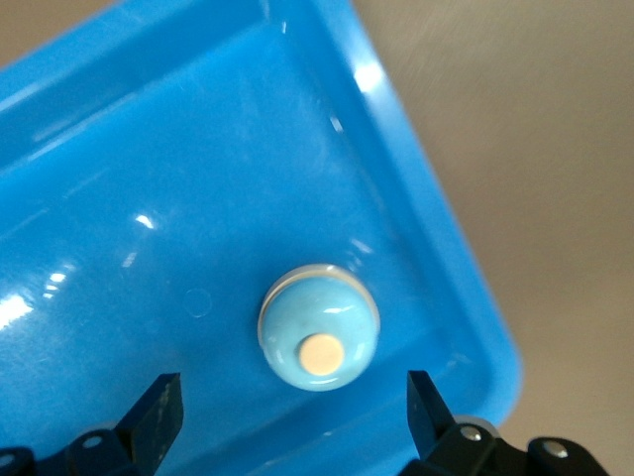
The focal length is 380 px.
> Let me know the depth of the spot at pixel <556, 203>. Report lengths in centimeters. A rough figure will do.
I'd estimate 21 cm.
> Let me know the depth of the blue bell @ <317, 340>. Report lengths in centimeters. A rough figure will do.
I'd estimate 18 cm.
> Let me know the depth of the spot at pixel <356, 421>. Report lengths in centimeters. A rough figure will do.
I'd estimate 23 cm.
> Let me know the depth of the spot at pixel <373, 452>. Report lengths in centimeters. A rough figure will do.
I'd estimate 21 cm.
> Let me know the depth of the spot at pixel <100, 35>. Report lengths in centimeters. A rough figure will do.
I'd estimate 16 cm.
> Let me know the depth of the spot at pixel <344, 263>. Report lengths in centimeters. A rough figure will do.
I'd estimate 21 cm.
